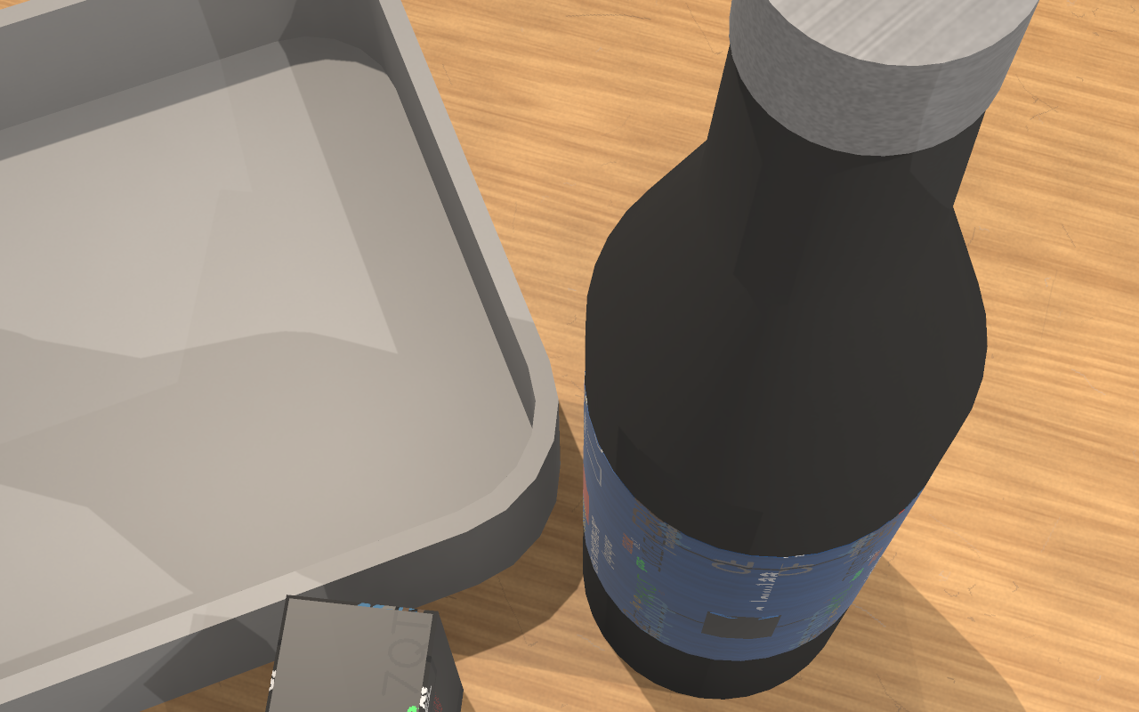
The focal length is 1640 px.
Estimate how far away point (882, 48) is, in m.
0.15
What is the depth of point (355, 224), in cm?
40.4
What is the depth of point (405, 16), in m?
0.38
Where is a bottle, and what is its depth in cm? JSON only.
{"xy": [786, 336], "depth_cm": 20.8}
